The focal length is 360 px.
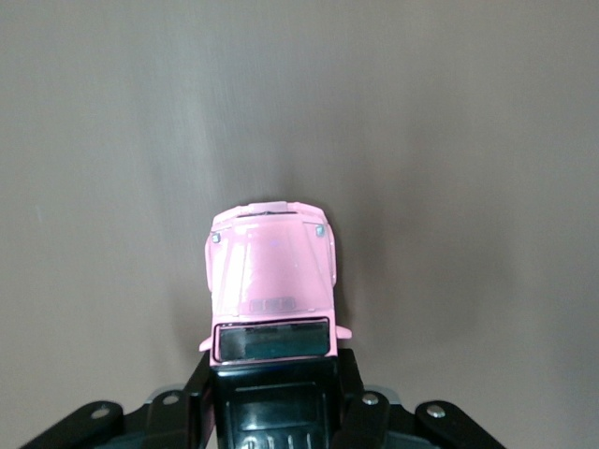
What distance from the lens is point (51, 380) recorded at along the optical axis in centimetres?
16.4

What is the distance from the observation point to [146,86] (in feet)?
0.490

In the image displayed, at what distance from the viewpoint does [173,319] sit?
162 mm

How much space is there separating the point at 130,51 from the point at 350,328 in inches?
5.94

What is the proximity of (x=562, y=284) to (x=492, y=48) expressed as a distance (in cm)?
11.0

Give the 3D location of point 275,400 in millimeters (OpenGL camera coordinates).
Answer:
(-9, -56, -118)

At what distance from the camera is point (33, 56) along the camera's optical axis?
147 millimetres

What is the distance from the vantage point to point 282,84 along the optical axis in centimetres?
15.1

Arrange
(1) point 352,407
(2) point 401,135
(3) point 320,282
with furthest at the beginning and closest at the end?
1. (2) point 401,135
2. (3) point 320,282
3. (1) point 352,407

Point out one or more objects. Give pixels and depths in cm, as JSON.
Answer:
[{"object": "jeep", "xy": [270, 271], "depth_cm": 13.0}]

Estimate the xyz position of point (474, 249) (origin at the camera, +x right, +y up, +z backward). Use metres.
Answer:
(0.077, -0.009, -0.161)

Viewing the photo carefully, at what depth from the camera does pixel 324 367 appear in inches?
4.72

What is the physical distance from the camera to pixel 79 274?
0.159 meters

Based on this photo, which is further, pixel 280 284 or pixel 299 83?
pixel 299 83

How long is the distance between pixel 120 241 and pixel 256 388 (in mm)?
89

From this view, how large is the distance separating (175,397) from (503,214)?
0.491ft

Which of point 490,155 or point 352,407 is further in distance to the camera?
point 490,155

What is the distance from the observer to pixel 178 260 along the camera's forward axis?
0.159 m
